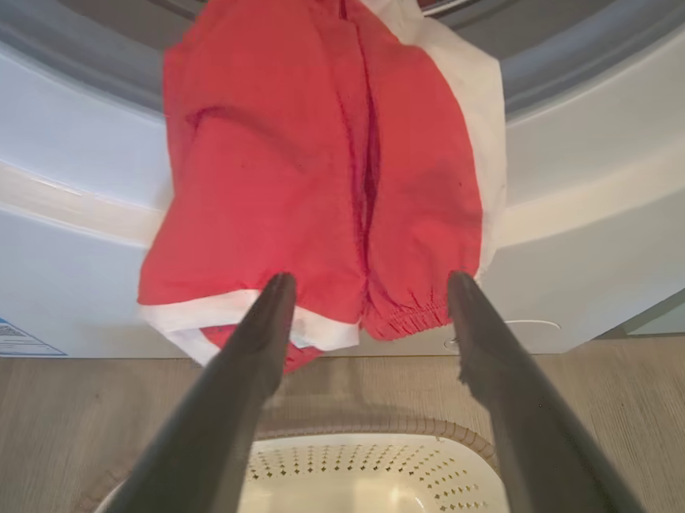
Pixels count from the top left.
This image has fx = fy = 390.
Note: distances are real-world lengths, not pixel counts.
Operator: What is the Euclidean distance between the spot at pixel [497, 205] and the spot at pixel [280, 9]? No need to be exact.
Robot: 0.12 m.
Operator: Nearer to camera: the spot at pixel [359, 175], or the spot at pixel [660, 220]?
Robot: The spot at pixel [359, 175].
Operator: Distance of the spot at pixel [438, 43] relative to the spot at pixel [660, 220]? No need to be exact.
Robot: 0.16 m.
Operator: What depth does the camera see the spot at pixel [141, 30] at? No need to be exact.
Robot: 0.16 m.
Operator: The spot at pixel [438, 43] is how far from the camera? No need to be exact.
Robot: 0.15 m.
